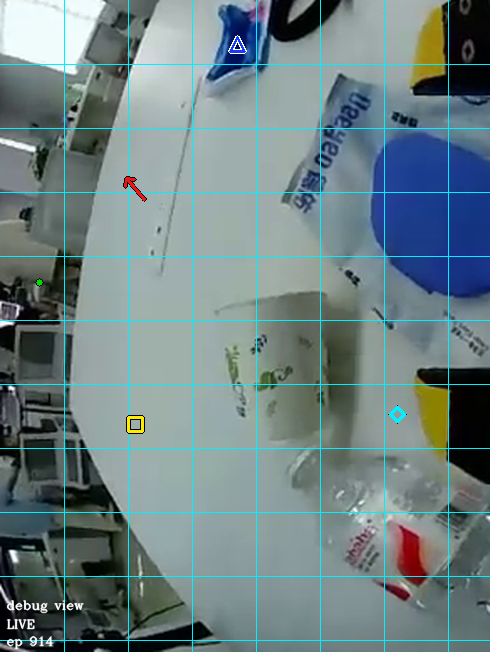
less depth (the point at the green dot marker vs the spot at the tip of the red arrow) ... the spot at the tip of the red arrow
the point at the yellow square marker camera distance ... 0.505 m
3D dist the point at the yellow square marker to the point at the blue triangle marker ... 0.531 m
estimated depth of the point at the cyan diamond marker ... 0.183 m
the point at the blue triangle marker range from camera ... 0.308 m
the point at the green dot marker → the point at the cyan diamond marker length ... 2.842 m
